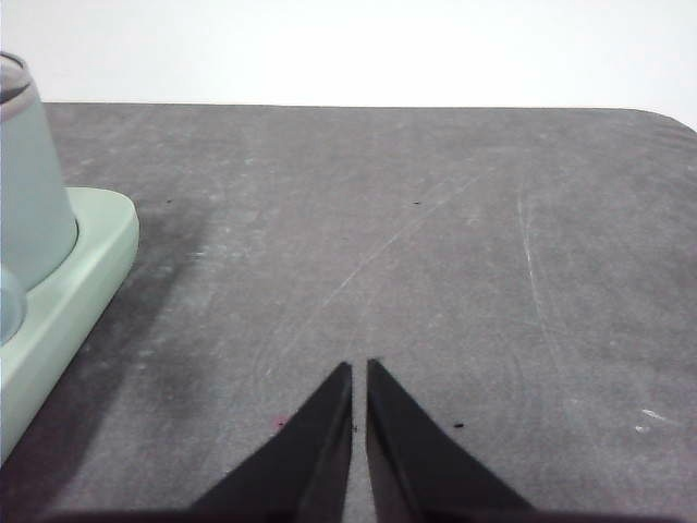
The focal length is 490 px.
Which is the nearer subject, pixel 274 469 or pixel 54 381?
pixel 274 469

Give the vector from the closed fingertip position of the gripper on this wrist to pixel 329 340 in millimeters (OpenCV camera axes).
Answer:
(-18, 20, 176)

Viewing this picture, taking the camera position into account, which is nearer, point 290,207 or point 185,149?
point 290,207

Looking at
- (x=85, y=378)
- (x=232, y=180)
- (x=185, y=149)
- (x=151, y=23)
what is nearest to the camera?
(x=85, y=378)

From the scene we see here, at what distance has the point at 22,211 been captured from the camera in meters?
0.23

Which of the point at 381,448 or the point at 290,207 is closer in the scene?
the point at 381,448

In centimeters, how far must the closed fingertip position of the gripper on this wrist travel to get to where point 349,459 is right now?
2.0

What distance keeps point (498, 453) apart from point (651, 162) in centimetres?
44.4

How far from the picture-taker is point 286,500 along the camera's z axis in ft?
0.22

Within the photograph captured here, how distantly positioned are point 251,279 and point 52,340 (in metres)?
0.14

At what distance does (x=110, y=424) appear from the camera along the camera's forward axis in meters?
0.25

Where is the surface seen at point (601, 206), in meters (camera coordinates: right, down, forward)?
(0.223, -0.049, 0.451)

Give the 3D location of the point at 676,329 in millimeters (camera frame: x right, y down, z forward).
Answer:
(204, 44, 315)

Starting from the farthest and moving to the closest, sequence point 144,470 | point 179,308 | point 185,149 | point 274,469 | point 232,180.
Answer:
point 185,149
point 232,180
point 179,308
point 144,470
point 274,469

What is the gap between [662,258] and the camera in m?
0.38

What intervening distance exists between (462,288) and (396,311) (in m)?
0.05

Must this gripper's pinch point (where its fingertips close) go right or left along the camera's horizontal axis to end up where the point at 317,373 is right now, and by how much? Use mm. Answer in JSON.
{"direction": "left", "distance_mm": 24}

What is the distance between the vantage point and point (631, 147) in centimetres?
57.5

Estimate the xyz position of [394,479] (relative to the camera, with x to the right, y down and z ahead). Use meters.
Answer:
(0.006, 0.036, 0.080)

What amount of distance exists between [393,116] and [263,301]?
41.1 cm

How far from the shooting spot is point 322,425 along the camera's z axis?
0.290 ft

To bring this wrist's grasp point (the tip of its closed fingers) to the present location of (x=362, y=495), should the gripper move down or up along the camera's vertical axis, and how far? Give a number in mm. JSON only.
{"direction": "down", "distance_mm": 75}

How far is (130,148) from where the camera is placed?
1.770 ft

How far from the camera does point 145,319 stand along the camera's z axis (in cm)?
31.1

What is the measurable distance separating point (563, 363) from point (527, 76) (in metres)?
0.50

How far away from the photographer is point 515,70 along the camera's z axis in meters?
0.66

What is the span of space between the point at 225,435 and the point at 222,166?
0.33 metres
